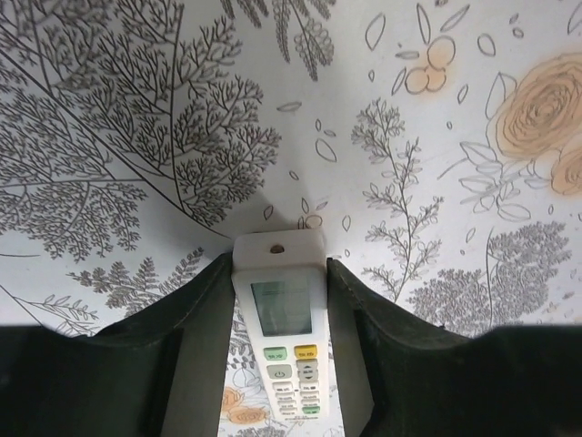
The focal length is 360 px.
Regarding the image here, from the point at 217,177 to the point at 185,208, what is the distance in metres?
0.02

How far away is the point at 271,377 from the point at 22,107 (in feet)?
0.51

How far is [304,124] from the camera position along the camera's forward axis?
0.12m

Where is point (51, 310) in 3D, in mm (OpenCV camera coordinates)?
(-102, 39, 155)

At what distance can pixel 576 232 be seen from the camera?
0.17 meters

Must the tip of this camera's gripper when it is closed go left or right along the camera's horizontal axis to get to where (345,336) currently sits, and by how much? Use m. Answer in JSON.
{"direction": "right", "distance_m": 0.020}

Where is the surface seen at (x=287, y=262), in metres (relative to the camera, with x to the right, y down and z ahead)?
(0.001, 0.015, 0.129)

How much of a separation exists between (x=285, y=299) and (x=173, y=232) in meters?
0.05

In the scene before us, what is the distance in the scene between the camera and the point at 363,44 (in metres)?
0.10

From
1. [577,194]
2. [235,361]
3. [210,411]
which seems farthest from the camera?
[235,361]

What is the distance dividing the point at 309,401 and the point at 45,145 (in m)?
0.18

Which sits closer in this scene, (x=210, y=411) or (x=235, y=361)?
(x=210, y=411)

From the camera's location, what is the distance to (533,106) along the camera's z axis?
0.12 m

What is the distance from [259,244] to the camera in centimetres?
13.6

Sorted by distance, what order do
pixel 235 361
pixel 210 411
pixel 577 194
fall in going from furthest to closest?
pixel 235 361 → pixel 577 194 → pixel 210 411

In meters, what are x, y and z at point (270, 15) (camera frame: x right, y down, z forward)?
(-0.004, -0.054, 0.093)

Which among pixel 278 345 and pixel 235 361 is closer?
pixel 278 345

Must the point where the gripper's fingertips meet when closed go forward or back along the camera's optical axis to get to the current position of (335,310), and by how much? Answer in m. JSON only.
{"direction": "back", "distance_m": 0.025}

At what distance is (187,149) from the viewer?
0.377 ft

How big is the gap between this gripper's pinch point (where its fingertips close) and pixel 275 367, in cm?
5.9

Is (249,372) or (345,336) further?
(249,372)

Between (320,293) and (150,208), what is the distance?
2.78 inches

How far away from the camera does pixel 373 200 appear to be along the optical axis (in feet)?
0.46

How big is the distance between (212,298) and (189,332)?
0.02m

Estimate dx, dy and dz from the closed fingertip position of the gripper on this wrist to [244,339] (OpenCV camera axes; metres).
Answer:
(-0.020, 0.045, 0.041)

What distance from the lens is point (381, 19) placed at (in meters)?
0.10

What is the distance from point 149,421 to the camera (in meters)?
0.06
